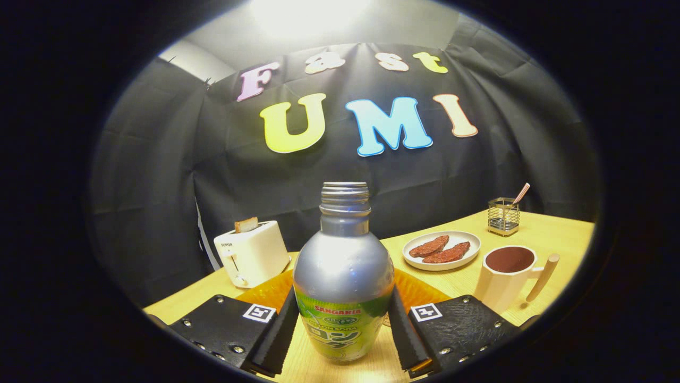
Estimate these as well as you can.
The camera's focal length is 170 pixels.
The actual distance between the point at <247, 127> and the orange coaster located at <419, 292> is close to 894 mm.
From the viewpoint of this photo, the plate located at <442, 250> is 386 mm away.
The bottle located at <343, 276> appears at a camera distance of 80 mm.
